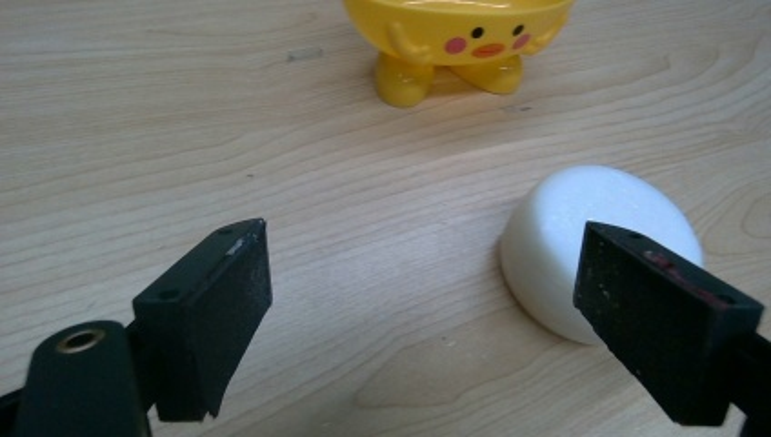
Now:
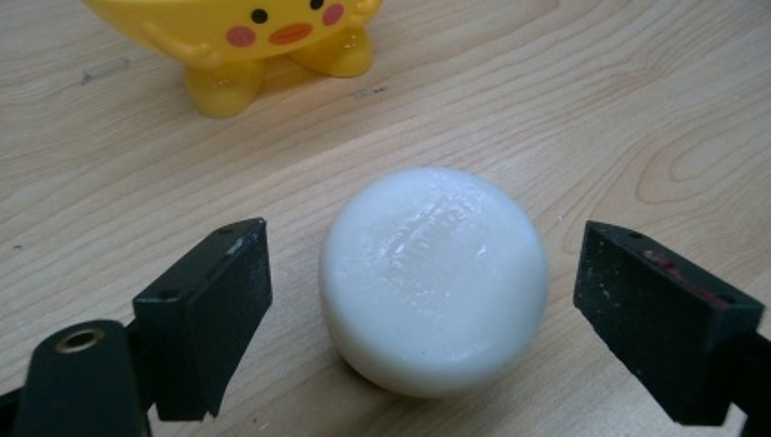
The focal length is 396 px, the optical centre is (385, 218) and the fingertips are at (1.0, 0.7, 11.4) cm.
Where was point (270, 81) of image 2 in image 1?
[436, 85]
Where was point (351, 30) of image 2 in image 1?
[514, 57]
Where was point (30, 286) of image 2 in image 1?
[261, 206]
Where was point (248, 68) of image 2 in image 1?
[428, 72]
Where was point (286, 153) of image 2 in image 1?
[453, 144]
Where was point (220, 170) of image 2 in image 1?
[402, 146]
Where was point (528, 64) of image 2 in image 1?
[646, 110]
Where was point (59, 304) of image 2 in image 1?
[284, 224]
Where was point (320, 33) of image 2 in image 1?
[505, 54]
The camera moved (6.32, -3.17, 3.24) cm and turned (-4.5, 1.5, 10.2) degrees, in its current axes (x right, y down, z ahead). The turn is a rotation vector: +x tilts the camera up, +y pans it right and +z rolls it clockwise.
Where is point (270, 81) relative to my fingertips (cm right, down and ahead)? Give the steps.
Same point in image 1: (436, 85)
Lens distortion: small
Without the rotation = (436, 85) rotated by (4.5, -1.5, -10.2) degrees = (399, 44)
Shift in x = 399 − 270 = 129 px
Pixels from centre = 399 − 385 = 14 px
Depth = (focal length × move right − pixels from centre × move ahead) / shift = (396 × 6.32 − 14 × 3.24) / 129 = (2502.72 − 45.36) / 129 = 2457.36 / 129 = 19.0 cm
Right of the camera = (x − centre x) × depth / focal length = (270 − 385) × 19.0 / 396 = -5.5 cm
Down from the camera = (y − centre y) × depth / focal length = (81 − 218) × 19.0 / 396 = -6.6 cm
From the fingertips = (right, down, depth) − fingertips = (-5.5, -6.6, 19.0) − (1.0, 0.7, 11.4) = (-6.5, -7.3, 7.6) cm
Is that point where the fingertips would close? no
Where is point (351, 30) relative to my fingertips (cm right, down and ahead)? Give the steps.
Same point in image 1: (514, 57)
Lens distortion: small
Without the rotation = (514, 57) rotated by (4.5, -1.5, -10.2) degrees = (473, 1)
Shift in x = 473 − 351 = 122 px
Pixels from centre = 473 − 385 = 88 px
Depth = (focal length × move right − pixels from centre × move ahead) / shift = (396 × 6.32 − 88 × 3.24) / 122 = (2502.72 − 285.12) / 122 = 2217.6 / 122 = 18.2 cm
Right of the camera = (x − centre x) × depth / focal length = (351 − 385) × 18.2 / 396 = -1.6 cm
Down from the camera = (y − centre y) × depth / focal length = (30 − 218) × 18.2 / 396 = -8.6 cm
From the fingertips = (right, down, depth) − fingertips = (-1.6, -8.6, 18.2) − (1.0, 0.7, 11.4) = (-2.6, -9.3, 6.8) cm
Is that point where the fingertips would close? no
